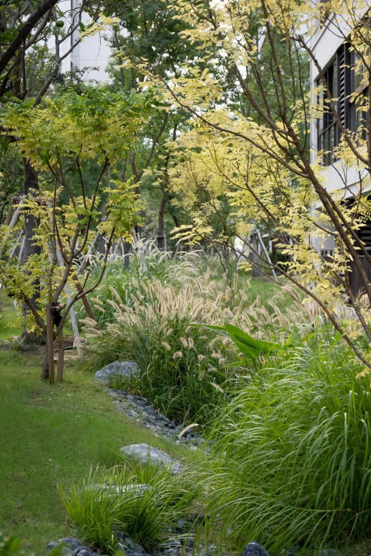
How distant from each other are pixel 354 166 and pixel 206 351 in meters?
3.30

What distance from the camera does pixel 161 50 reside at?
829 inches

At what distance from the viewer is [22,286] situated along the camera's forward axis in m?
7.71

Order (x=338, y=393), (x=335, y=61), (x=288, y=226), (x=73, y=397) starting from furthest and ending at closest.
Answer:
(x=335, y=61) > (x=288, y=226) > (x=73, y=397) > (x=338, y=393)

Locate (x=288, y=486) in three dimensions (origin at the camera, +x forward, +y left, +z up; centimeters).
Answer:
(418, -66, -133)

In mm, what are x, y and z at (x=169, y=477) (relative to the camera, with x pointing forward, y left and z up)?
(4967, 120, -1502)

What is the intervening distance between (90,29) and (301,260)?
2.43 m

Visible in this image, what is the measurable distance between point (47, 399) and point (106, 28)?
12.6 ft

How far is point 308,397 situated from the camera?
15.0 ft

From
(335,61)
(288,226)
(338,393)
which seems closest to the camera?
(338,393)

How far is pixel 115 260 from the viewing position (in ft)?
45.2

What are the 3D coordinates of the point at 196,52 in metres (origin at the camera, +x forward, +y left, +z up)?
(22.25, -0.39, 7.73)

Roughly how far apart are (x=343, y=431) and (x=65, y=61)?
35962 mm

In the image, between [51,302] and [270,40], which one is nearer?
[270,40]

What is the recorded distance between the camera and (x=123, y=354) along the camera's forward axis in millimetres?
8785

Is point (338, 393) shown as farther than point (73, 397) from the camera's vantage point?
No

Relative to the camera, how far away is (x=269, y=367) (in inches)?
226

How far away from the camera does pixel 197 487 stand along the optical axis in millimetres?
4826

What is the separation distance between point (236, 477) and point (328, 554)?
0.93 metres

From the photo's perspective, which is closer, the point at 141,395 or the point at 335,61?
the point at 141,395

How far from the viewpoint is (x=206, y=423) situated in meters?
6.98

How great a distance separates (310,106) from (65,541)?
13.6 ft

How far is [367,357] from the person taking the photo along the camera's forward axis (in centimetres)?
407
